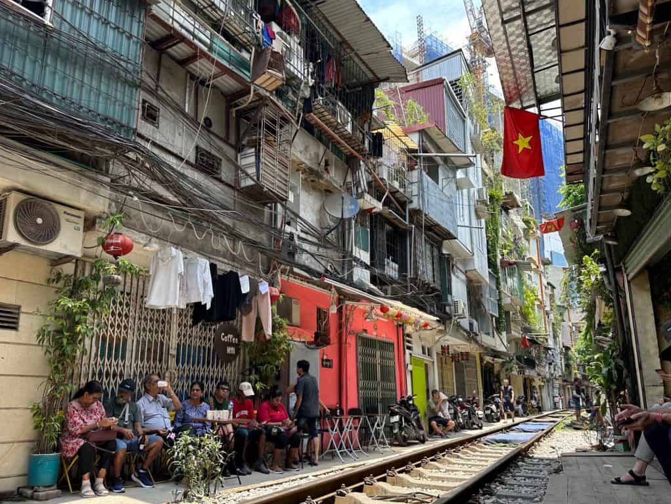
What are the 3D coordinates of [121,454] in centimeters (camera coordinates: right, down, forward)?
(-276, 260, 681)

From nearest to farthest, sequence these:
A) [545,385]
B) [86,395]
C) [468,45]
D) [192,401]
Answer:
[86,395]
[192,401]
[468,45]
[545,385]

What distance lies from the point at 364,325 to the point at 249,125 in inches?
273

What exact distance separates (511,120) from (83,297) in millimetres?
7444

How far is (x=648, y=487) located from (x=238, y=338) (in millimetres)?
7244

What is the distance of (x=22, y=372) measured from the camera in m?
6.82

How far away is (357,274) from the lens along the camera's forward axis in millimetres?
15328

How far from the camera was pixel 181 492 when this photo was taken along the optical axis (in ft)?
20.6

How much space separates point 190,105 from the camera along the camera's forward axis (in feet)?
34.3

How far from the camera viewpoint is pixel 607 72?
4.30 meters

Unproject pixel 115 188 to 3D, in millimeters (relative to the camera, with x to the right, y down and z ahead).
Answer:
(-3315, -955, 7971)

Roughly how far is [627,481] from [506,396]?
2259 centimetres

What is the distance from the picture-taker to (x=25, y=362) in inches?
271

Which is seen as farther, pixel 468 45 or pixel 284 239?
pixel 468 45

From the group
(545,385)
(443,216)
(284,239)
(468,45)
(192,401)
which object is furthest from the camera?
(545,385)

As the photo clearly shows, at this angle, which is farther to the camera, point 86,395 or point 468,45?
point 468,45

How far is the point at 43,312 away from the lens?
7.14 metres

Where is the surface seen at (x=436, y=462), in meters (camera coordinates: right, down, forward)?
(1.72, 3.58, 9.00)

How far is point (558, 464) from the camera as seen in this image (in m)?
8.72

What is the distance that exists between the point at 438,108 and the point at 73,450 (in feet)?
63.9

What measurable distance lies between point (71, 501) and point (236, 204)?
21.8 ft

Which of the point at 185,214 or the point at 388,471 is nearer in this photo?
the point at 388,471

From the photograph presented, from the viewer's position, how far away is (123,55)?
8.09m
